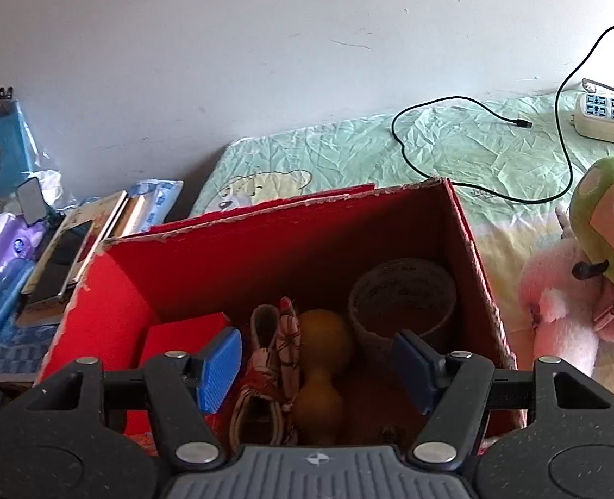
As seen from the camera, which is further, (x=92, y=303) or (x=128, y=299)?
(x=128, y=299)

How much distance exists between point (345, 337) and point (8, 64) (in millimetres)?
846

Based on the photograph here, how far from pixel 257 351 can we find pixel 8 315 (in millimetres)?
489

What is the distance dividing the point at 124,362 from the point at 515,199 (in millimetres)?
436

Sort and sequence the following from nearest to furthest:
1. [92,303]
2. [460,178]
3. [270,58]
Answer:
[92,303] < [460,178] < [270,58]

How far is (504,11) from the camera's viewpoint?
49.3 cm

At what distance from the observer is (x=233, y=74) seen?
2.040 feet

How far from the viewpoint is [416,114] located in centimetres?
61.3

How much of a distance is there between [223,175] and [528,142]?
459 millimetres

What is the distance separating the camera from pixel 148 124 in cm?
69.7

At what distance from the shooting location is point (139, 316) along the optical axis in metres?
0.361

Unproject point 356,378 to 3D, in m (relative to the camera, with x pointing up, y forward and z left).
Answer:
(-0.103, 0.311, -0.039)

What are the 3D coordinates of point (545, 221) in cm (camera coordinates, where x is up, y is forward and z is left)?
(2.8, 37.8, -25.3)

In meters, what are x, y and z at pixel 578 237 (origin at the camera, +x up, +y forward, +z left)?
(0.007, 0.236, -0.188)

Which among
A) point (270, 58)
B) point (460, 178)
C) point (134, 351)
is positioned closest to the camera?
point (134, 351)

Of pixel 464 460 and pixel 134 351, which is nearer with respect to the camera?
pixel 464 460

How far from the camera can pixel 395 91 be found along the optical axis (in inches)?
24.17

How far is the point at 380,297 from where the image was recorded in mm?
338

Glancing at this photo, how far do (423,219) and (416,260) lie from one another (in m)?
0.038

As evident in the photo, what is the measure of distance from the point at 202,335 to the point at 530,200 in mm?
369

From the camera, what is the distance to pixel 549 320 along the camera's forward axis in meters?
0.227

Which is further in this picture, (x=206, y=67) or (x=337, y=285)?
(x=206, y=67)

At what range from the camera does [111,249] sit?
0.324 meters
